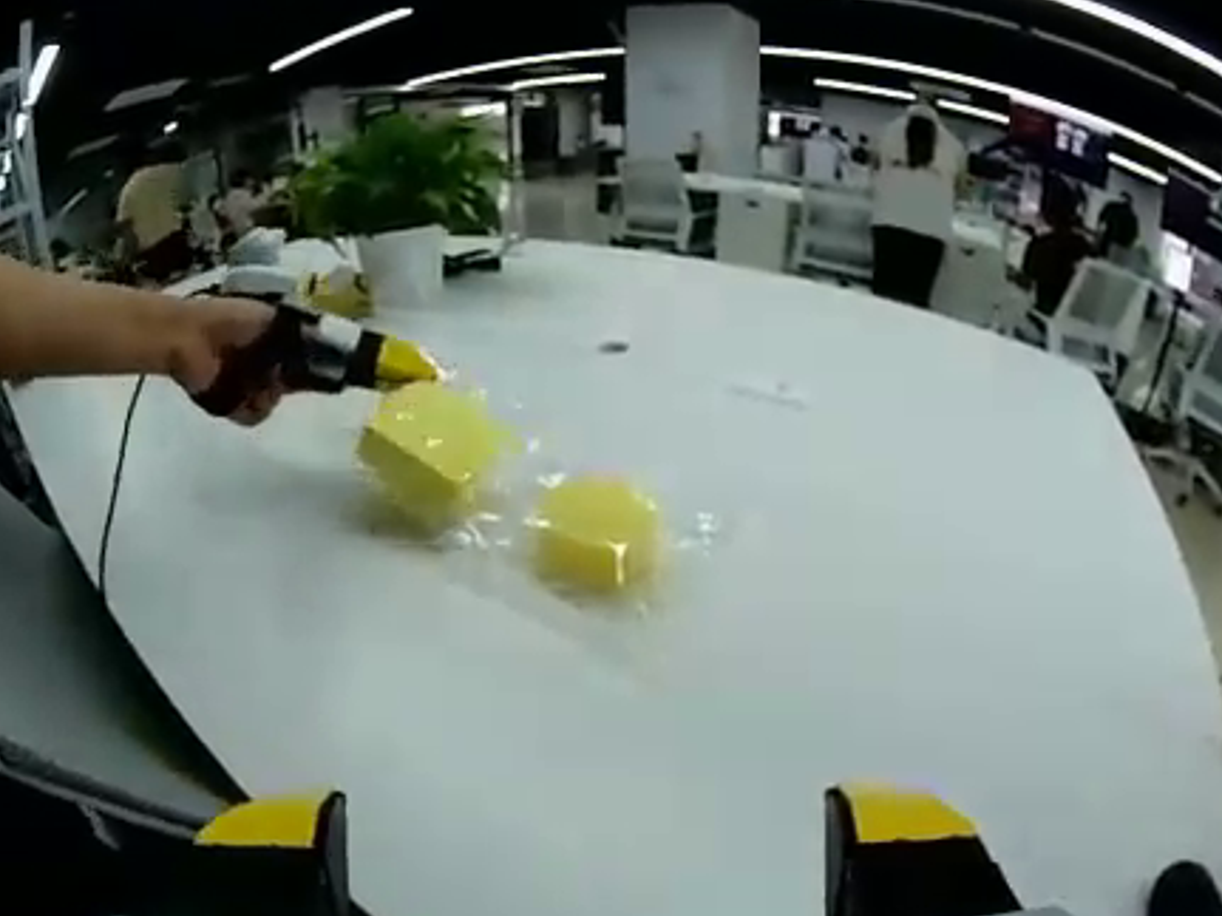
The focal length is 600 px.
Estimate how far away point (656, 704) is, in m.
0.299
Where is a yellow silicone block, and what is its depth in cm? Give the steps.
Pixel: (599, 528)
Opposite edges: (540, 534), (659, 534)
Span in pixels = 659 - 540 = 119 px
True span: about 7.1 cm
Distance from the camera = focal length * true span / span in pixels = 600 * 7.1 / 119 = 35.8 cm
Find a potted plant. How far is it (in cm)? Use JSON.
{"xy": [404, 182], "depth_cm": 76.4}
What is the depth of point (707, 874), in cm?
22.3
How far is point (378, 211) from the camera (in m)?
0.785
